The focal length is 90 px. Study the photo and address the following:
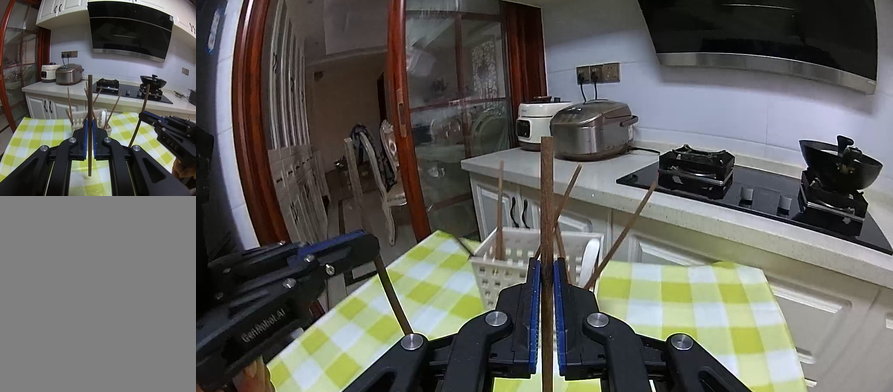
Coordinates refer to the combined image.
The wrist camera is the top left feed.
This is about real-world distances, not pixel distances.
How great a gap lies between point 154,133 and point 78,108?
1.979 ft

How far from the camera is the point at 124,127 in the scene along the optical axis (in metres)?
0.504

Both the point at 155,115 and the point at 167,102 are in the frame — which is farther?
the point at 167,102

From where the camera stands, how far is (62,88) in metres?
0.844

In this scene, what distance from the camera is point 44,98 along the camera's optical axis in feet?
2.635

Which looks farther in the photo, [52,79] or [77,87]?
[52,79]

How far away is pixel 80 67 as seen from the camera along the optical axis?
1.002 meters

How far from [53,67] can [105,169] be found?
1.124 meters

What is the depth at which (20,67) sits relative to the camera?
859 mm

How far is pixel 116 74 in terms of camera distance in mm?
1168

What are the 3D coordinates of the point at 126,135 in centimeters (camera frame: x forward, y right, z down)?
(44.1, 15.1, 19.4)

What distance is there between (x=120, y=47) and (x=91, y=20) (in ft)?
1.458

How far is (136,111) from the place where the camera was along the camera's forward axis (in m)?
0.667

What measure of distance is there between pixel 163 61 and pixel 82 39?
1104 mm

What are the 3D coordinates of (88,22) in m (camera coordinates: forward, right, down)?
(0.925, -0.105, -1.004)

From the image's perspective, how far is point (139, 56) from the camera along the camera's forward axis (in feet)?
3.134

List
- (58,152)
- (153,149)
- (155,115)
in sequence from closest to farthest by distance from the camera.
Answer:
1. (58,152)
2. (155,115)
3. (153,149)
